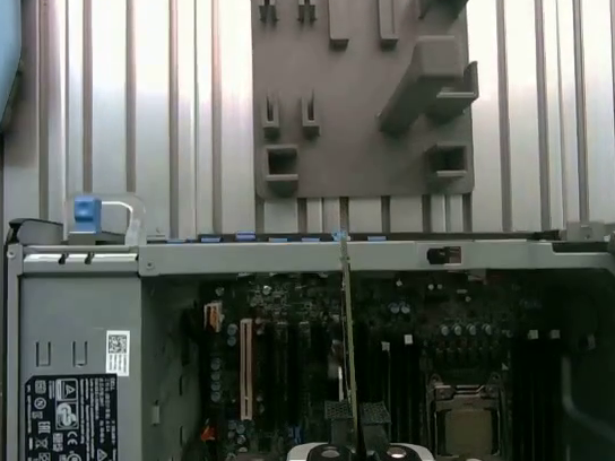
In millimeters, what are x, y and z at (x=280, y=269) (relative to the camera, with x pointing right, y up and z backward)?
(-15, -22, -251)

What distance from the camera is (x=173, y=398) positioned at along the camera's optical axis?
318mm

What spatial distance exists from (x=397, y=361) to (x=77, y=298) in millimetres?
264

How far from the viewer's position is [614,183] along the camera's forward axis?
0.432 metres

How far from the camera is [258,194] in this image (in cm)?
42.2

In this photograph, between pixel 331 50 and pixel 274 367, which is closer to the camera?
pixel 274 367

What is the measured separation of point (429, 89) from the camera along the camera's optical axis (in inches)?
12.42

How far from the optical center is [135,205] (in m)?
0.289

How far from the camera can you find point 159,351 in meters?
0.288

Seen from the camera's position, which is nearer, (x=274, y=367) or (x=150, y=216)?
(x=274, y=367)

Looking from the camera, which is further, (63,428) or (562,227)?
(562,227)

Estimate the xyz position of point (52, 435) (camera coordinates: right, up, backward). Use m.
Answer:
(-0.141, -0.114, -0.247)

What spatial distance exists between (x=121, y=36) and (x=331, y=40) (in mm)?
197

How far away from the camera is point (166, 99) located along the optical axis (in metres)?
0.429

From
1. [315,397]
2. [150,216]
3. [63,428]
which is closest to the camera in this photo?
[63,428]

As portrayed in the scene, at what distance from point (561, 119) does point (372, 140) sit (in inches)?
7.57

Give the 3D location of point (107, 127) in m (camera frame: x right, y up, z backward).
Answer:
(-0.185, 0.096, -0.426)

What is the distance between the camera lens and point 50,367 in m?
0.249

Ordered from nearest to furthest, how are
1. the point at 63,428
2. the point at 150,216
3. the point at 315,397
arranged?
1. the point at 63,428
2. the point at 315,397
3. the point at 150,216

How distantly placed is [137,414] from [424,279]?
25.6cm

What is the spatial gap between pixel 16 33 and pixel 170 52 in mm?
124

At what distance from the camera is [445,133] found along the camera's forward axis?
426 millimetres

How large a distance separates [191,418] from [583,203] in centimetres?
41.4
